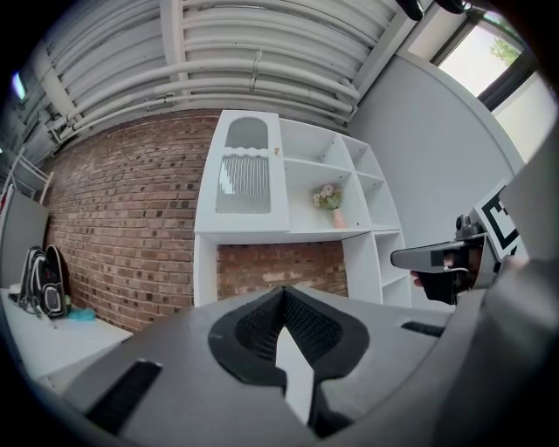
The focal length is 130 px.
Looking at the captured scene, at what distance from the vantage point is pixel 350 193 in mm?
652

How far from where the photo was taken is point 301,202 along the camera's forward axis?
777 millimetres

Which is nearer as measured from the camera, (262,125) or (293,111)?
(262,125)

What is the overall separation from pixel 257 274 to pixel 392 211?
865 mm

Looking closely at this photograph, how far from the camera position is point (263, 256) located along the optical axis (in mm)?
697

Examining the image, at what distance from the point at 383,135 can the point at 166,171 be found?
180.5 cm

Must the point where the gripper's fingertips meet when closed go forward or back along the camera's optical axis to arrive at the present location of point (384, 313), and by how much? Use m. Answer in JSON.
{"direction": "back", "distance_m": 0.063}

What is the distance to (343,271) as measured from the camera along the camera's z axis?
78.4cm

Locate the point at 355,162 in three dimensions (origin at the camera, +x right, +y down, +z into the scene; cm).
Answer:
(59.4, -47.1, 91.8)

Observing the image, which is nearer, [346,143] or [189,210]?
[189,210]

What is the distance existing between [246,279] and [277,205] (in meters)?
0.44

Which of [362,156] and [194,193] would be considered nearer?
[194,193]

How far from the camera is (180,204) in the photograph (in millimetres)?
666

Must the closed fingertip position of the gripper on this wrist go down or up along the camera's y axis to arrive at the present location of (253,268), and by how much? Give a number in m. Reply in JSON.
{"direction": "down", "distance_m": 0.193}

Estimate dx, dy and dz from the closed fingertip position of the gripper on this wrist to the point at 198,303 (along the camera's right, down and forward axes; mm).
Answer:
(-248, 185, 202)

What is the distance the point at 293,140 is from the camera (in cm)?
77.0

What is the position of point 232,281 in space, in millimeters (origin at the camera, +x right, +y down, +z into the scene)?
(-248, 307, 621)

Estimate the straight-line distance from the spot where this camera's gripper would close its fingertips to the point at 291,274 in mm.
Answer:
642

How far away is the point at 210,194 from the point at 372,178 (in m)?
0.85

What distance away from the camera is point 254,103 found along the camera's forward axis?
3.448 ft

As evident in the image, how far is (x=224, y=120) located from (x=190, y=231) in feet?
1.96

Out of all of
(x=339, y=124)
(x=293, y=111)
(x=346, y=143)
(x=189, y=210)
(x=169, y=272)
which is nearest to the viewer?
(x=169, y=272)

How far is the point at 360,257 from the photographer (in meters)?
0.60

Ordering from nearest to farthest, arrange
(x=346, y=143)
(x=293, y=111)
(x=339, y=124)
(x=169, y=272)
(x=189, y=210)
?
(x=169, y=272) < (x=189, y=210) < (x=346, y=143) < (x=293, y=111) < (x=339, y=124)

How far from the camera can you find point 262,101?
1.04m

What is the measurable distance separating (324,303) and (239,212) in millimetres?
383

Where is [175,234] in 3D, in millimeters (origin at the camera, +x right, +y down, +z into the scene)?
(-586, 70, 615)
